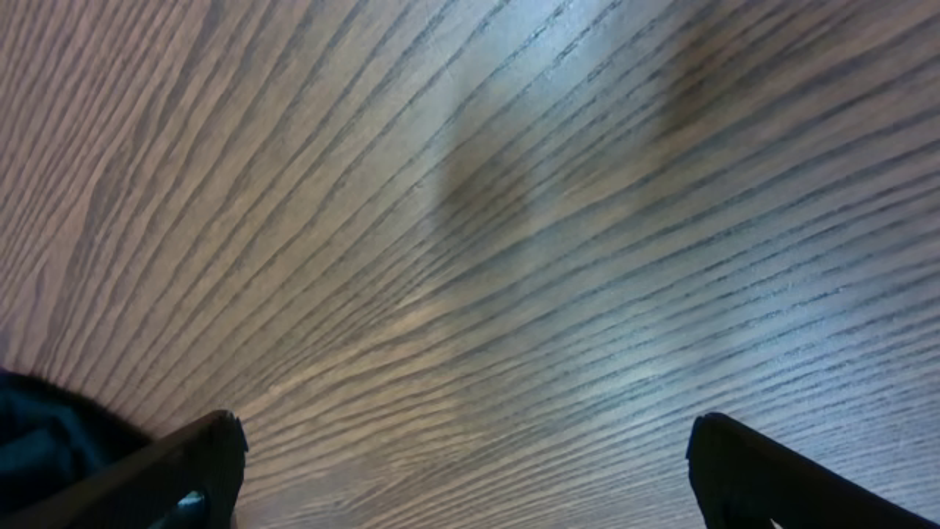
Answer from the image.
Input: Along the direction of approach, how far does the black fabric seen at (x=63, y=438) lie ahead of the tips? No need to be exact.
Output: Approximately 151 mm.
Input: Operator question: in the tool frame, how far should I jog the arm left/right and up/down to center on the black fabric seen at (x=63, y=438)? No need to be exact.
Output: Left 255 mm; down 153 mm.
